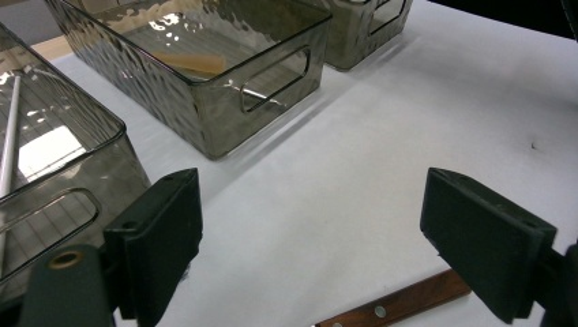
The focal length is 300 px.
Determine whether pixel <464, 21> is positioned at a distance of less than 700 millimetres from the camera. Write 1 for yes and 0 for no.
1
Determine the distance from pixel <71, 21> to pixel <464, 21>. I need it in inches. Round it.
approximately 20 inches
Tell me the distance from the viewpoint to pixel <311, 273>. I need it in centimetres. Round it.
approximately 19 centimetres
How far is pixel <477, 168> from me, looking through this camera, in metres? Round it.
approximately 0.25 metres
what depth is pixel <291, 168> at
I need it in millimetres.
approximately 245 millimetres
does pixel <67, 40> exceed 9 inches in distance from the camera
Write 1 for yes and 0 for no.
1
